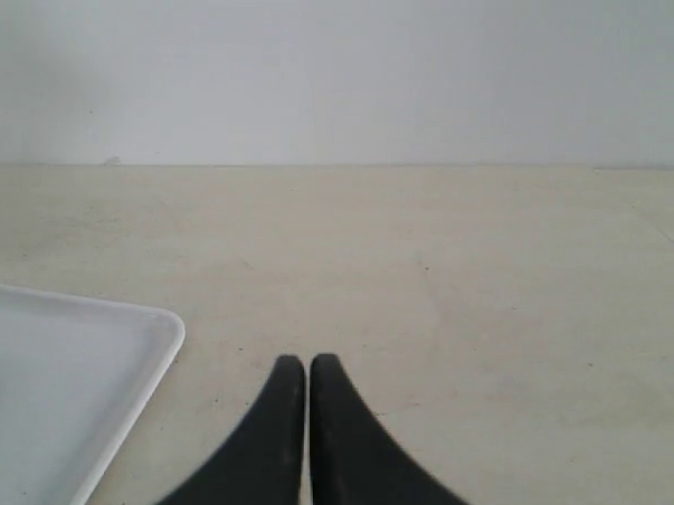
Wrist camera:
Q1. Measured only along the gripper's pointing direction, how far away from the fingertips is the tray at pixel (x=68, y=368)?
Options: 12.7cm | 7.0cm | 3.9cm | 22.9cm
A1. 22.9cm

Q2. Is the tray at pixel (x=68, y=368) positioned to the left or right of the gripper in this frame?
Options: right | left
A2. left

